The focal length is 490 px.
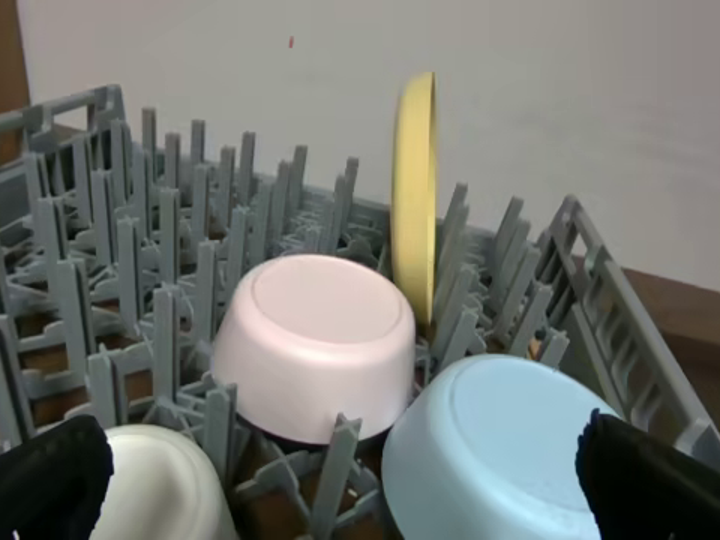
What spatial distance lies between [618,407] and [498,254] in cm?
21.3

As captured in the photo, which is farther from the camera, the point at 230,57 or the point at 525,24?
the point at 230,57

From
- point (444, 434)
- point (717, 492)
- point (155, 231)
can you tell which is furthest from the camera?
point (155, 231)

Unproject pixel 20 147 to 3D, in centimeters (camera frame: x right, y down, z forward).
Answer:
(-28.6, -10.3, 39.4)

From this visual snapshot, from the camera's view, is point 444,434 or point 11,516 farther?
point 444,434

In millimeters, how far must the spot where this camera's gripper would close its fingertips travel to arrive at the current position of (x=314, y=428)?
143

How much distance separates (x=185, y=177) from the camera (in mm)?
502

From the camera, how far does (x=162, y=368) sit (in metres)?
0.262

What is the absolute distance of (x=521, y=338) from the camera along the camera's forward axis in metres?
0.361

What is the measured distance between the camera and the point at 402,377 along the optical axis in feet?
0.813

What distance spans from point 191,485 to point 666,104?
58.2 cm

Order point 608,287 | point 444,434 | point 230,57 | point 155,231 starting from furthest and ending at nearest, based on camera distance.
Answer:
point 230,57 > point 155,231 > point 608,287 > point 444,434

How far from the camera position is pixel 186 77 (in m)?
0.591

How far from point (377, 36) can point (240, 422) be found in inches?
17.54

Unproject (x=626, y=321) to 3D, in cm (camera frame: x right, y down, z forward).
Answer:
(16.5, 3.2, 30.9)

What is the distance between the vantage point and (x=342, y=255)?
46.9 cm

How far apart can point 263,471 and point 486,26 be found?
1.590 ft

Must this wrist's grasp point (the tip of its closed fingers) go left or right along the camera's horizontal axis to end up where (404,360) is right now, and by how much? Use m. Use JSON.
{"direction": "right", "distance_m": 0.027}

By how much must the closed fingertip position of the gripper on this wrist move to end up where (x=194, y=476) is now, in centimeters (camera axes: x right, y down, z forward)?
(-4.5, 2.9, 5.1)

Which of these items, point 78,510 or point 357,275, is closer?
point 78,510

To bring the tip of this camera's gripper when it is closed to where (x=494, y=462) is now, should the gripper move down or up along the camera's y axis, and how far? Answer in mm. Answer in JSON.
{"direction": "down", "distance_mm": 40}

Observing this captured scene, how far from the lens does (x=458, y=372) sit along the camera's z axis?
226 mm

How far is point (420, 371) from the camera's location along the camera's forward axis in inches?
13.65

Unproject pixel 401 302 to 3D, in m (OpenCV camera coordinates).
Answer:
(0.023, 0.018, 0.274)

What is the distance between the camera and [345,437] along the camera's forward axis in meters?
0.191

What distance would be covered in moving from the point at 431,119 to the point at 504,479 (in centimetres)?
20.1

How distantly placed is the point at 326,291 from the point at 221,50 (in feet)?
1.431
